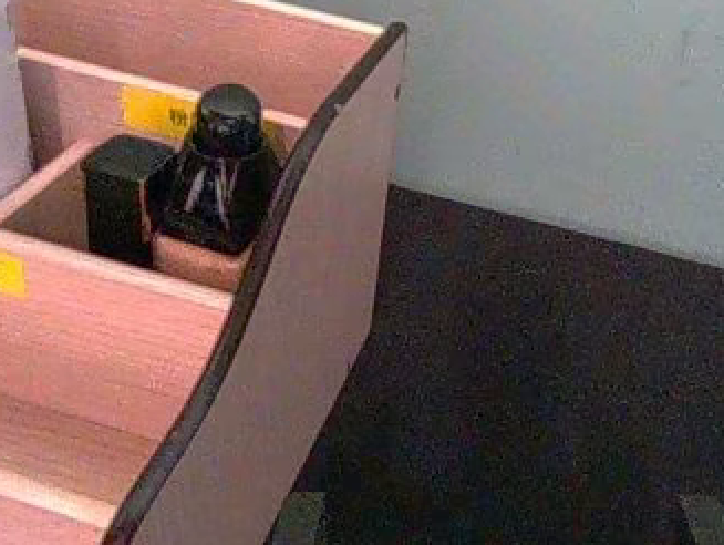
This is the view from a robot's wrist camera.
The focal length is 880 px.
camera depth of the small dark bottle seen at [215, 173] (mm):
231
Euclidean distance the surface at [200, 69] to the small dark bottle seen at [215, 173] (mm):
104
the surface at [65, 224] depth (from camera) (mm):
282
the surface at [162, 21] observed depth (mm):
314
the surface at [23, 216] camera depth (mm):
261
